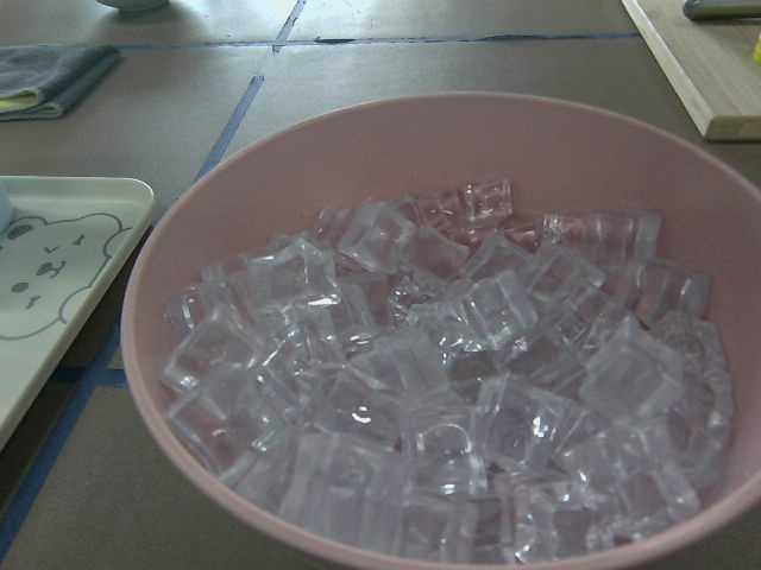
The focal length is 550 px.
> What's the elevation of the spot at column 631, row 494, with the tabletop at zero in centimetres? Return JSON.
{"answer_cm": 6.2}
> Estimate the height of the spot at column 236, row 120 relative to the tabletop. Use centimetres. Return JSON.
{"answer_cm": 0.0}
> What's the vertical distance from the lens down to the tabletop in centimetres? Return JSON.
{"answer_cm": 20.9}
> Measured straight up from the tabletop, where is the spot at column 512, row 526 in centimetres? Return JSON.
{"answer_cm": 6.3}
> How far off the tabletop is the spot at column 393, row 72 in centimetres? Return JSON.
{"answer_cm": 0.0}
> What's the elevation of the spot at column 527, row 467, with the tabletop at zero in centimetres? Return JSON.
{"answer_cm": 7.0}
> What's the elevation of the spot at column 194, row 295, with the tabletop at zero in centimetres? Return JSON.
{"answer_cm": 7.1}
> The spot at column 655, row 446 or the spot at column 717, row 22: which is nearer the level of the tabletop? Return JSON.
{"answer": "spot at column 717, row 22"}
